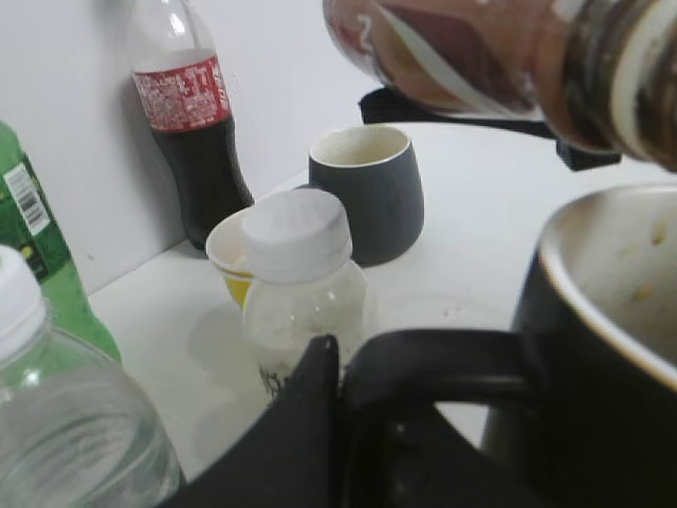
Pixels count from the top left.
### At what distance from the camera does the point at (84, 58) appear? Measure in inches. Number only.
14.5

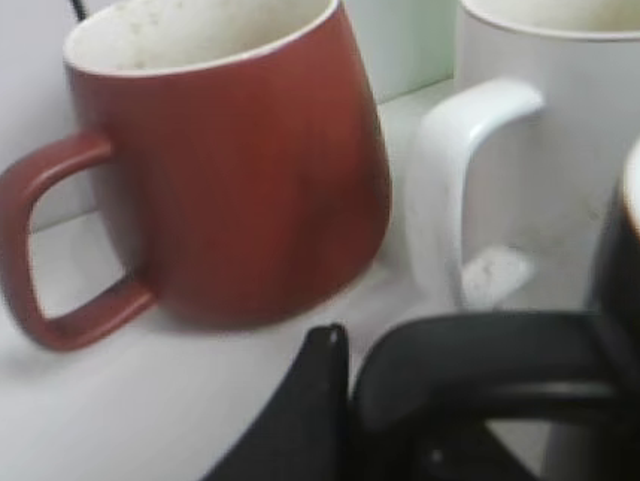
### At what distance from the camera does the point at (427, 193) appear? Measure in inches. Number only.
6.0

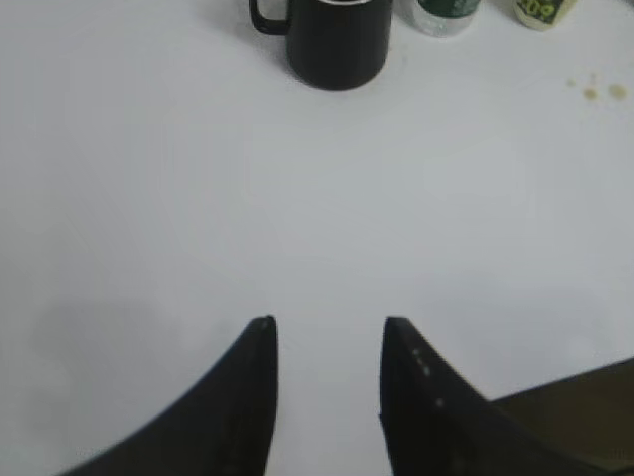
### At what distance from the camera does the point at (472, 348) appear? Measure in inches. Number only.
13.1

